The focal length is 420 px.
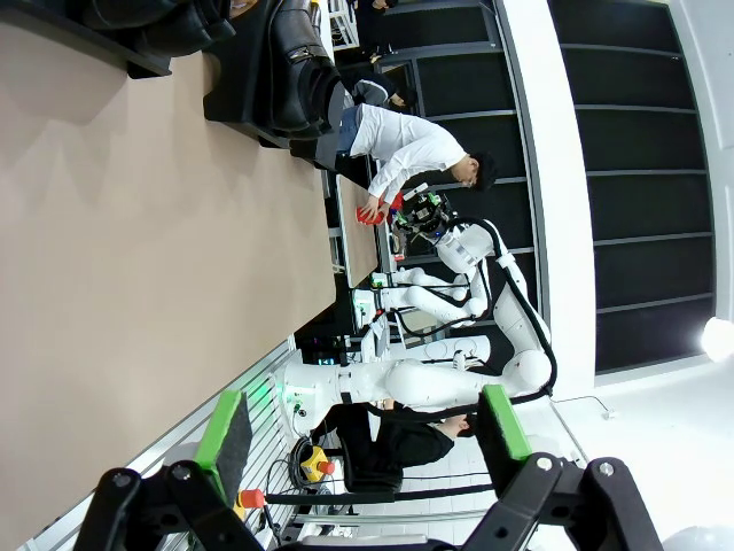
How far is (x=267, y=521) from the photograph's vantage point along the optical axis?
0.825m

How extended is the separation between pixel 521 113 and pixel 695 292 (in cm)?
283.1

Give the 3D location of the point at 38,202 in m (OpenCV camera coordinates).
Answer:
(-0.262, -0.063, 0.255)

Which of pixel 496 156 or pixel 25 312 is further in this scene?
pixel 496 156

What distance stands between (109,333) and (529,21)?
4662mm

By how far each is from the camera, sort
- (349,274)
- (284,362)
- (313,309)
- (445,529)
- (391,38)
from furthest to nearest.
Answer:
1. (391,38)
2. (445,529)
3. (349,274)
4. (284,362)
5. (313,309)

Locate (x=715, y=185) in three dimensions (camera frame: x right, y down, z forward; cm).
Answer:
(382.7, -105.6, 331.8)

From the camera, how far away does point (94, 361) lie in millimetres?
309

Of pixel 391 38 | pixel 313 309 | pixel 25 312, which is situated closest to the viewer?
pixel 25 312

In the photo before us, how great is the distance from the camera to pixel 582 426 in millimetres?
3449

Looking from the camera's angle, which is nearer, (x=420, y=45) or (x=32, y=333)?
(x=32, y=333)

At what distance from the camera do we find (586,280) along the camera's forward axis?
3.875 meters

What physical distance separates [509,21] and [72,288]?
461.7 cm

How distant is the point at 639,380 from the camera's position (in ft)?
12.581

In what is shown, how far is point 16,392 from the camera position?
0.709 ft

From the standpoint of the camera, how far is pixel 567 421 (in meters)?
3.612

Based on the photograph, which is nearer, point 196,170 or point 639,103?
point 196,170

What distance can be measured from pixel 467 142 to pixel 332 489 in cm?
385.2

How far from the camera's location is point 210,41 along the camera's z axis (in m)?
0.289

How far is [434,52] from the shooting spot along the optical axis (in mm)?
4052

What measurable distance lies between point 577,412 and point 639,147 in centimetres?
283.7

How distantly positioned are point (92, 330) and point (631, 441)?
3.960 m

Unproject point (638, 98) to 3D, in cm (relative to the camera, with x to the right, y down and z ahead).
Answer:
(290.2, -195.7, 346.4)
